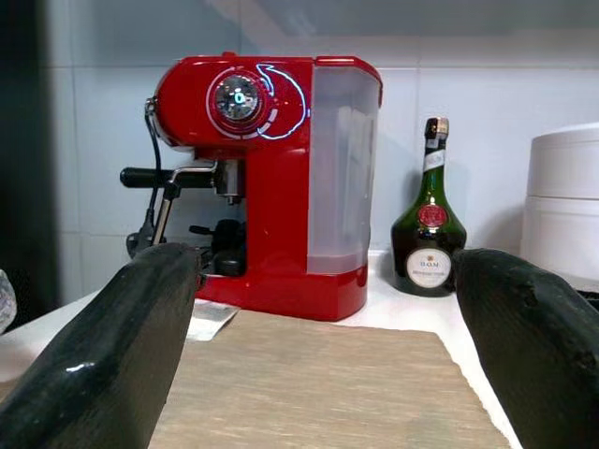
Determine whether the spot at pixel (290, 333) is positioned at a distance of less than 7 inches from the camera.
no
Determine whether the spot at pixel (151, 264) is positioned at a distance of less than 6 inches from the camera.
yes
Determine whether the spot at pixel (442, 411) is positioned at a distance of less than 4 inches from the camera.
no
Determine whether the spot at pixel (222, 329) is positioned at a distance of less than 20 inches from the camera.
yes
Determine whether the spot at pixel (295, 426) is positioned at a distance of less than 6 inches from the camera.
no
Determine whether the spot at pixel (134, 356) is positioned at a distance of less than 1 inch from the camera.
no
